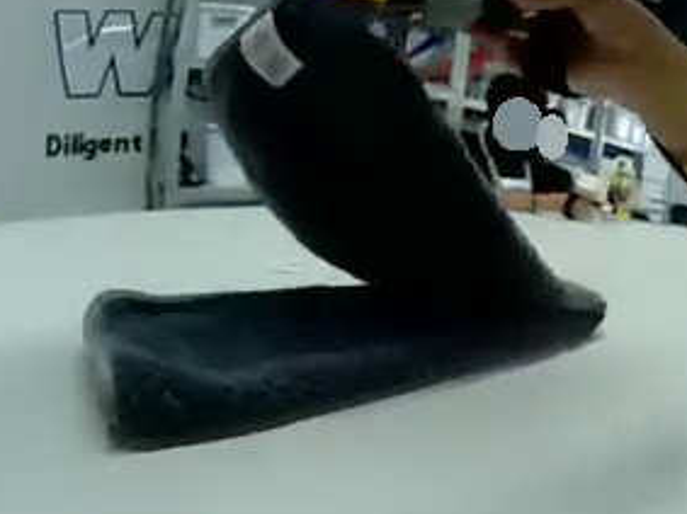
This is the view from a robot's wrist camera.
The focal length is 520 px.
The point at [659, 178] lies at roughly 4434 mm from the camera.
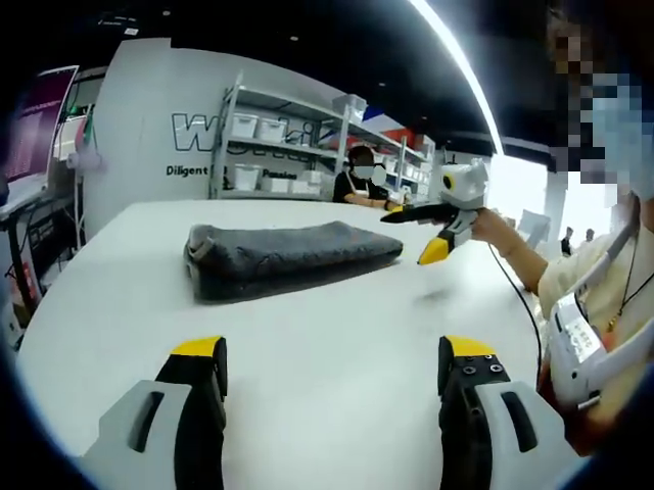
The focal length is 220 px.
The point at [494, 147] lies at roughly 4096 mm from the camera.
